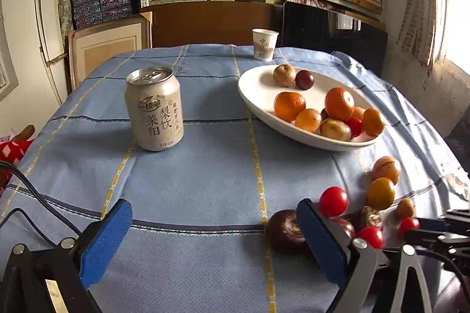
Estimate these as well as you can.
Quick check: is the pale drink can at (153, 108) too wide for fingers that open to 30 mm? Yes or no?
yes

To end up at the pale drink can at (153, 108), should the paper cup at (264, 44) be nudged left or right?
left

If the robot picked up the paper cup at (264, 44) and carried it over to the pale drink can at (153, 108), would it move up or down in the image?
down

